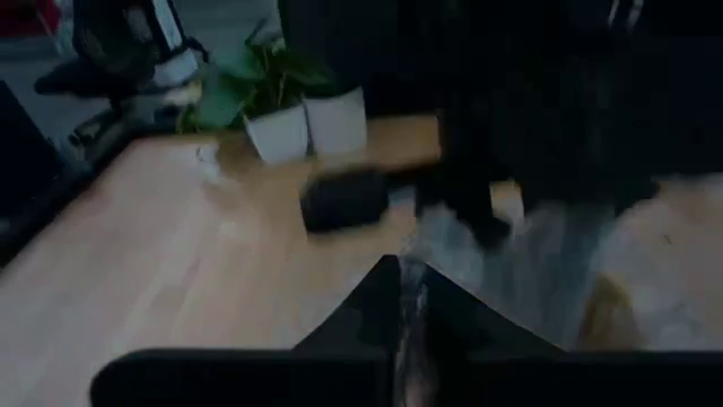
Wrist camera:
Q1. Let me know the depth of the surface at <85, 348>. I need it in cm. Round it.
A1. About 29 cm

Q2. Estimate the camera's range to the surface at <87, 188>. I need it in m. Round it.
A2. About 0.47 m

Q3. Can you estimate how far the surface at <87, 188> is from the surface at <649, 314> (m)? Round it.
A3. About 0.61 m

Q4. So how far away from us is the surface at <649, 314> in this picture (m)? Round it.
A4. About 0.26 m

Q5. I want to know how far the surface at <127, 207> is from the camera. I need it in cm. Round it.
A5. About 43 cm

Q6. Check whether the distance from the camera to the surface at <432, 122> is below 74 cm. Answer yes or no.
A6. Yes

